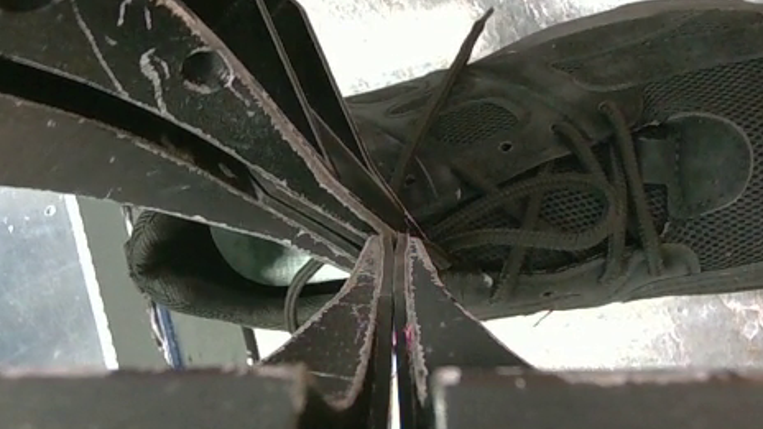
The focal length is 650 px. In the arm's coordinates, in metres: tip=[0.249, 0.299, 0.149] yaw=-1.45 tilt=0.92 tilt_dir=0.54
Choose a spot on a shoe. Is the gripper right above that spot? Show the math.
Shoe: at (665, 145)
Going straight down, the gripper lands at: (461, 228)
Error right in the picture ≈ 0.052 m
Error up in the picture ≈ 0.024 m
Picture right, in the arm's axes = (cos(yaw), sin(yaw)) = (cos(-1.45), sin(-1.45)) = (0.121, -0.993)
Picture up, in the arm's axes = (-sin(yaw), cos(yaw)) = (0.993, 0.121)
Move = error right · picture right + error up · picture up = 0.052 · (0.121, -0.993) + 0.024 · (0.993, 0.121) = (0.030, -0.049) m
New position = tip + move = (0.249, 0.299) + (0.030, -0.049) = (0.279, 0.250) m
Length of the move = √(0.030² + (-0.049)²) = 0.057 m
Lined up (within 0.02 m)? 0.057 ≥ 0.02, so no
